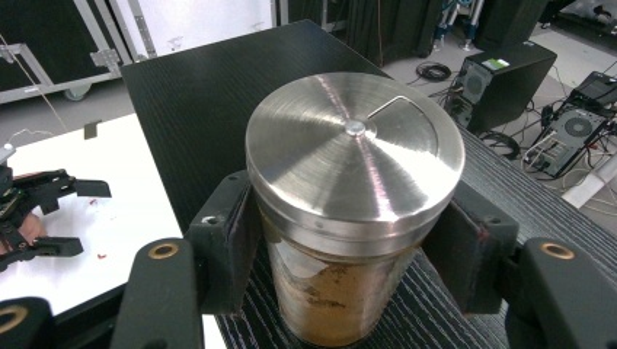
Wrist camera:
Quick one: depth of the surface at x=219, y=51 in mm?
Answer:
About 302 mm.
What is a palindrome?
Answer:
A palindrome is a word or phrase that reads the same forwards and backwards.
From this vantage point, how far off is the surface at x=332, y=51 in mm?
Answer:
About 303 mm.
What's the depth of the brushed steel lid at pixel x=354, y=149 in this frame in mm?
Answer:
About 59 mm.
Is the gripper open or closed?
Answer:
Partly open, around a container
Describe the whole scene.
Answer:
A gripper's dark fingers sit on either side of a clear, metal-lidded container holding something brown, over a black textured table. To the left is a white surface with part of another dark gripper. Computer equipment and loose cables lie on the floor in the background.
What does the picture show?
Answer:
A robot gripper is around a clear container with a shiny metal lid and brown contents, above a dark tabletop.
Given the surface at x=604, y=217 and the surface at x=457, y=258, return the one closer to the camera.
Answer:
The surface at x=457, y=258.
